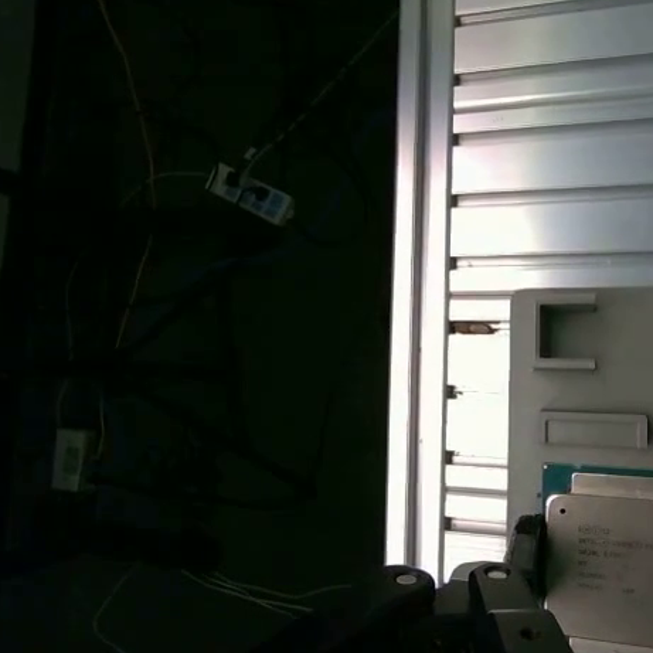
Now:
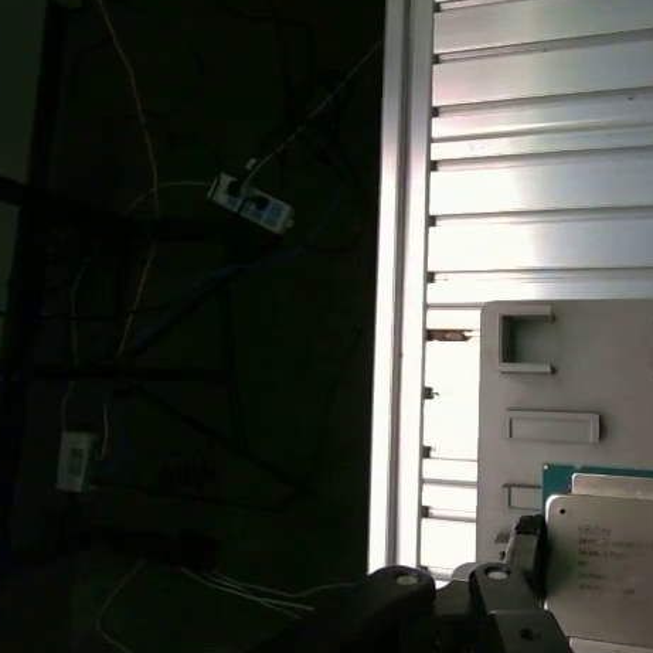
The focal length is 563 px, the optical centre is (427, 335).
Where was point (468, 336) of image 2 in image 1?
[495, 328]
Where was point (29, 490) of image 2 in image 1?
[22, 490]
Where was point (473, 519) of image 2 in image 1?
[503, 531]
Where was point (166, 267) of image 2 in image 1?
[163, 259]
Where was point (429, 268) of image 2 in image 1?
[452, 253]
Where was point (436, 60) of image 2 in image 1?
[458, 22]
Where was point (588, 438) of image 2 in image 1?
[635, 442]
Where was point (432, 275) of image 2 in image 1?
[455, 261]
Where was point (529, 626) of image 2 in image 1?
on the gripper
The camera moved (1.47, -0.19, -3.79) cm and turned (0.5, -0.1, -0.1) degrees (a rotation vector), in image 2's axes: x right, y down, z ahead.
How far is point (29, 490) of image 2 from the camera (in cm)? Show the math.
In image 1: (22, 490)
Lens distortion: too large to triangulate
Depth ≈ 136.9 cm
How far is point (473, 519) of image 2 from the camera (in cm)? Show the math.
In image 1: (503, 531)
Lens distortion: small
With the camera's turn undone = (503, 531) rotated by (-0.5, 0.1, 0.1) degrees = (504, 537)
Shift in x = 504 - 473 = 31 px
Pixels from centre = 504 - 427 = 77 px
Depth = (focal length × move right - pixels from centre × move ahead) / shift = (563 × 1.47 - 77 × (-3.79)) / 31 = (827.61 - (-291.83)) / 31 = 1119.44 / 31 = 36.1 cm
